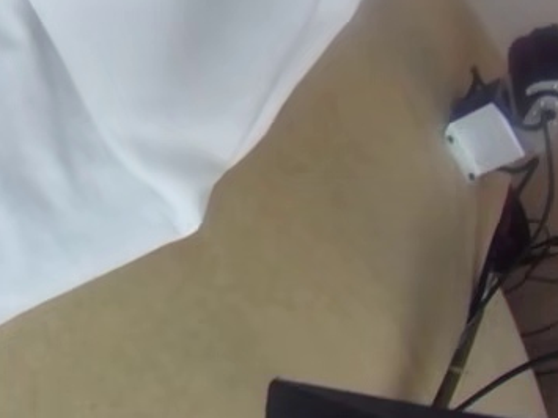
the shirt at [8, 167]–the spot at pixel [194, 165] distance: 0.075 m.
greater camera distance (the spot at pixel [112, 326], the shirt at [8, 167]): The spot at pixel [112, 326].
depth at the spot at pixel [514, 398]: 0.456 m.
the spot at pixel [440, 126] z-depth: 0.486 m.
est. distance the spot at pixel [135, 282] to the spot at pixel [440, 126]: 0.349 m.
